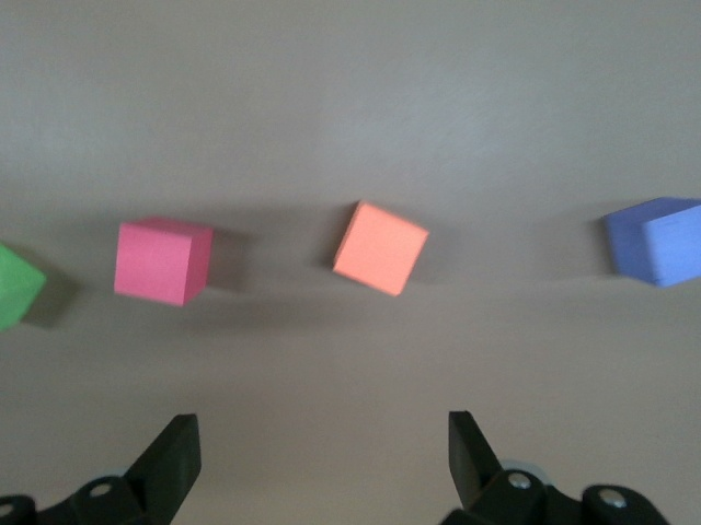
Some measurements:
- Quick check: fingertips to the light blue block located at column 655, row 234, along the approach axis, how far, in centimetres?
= 19.1
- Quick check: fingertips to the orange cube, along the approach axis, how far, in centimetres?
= 18.9
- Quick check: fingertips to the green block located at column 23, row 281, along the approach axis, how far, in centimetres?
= 22.7
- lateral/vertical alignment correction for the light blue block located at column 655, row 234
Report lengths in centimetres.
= right: 26.4, up: 6.2
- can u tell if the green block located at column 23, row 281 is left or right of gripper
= left
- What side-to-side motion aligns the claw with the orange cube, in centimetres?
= right: 3.5
